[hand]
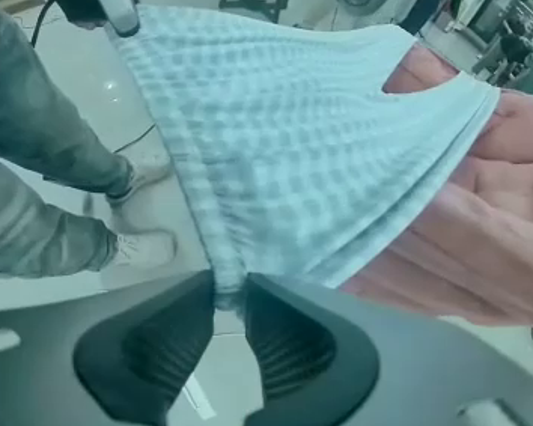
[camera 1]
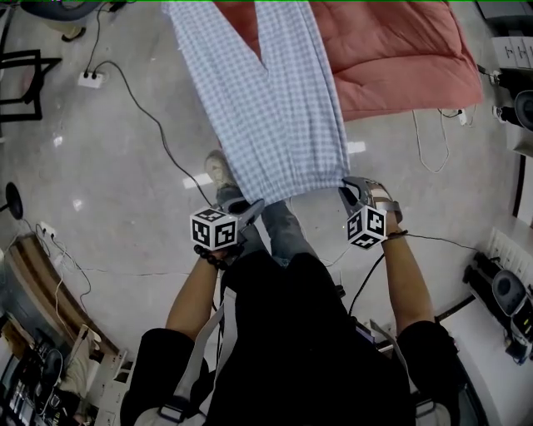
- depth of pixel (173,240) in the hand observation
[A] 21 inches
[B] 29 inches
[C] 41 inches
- B
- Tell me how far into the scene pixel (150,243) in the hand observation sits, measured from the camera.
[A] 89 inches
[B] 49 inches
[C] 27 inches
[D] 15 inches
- C
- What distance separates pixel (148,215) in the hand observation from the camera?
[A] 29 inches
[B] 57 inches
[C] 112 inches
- A
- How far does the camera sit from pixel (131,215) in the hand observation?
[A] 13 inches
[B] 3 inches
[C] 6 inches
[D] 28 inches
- D
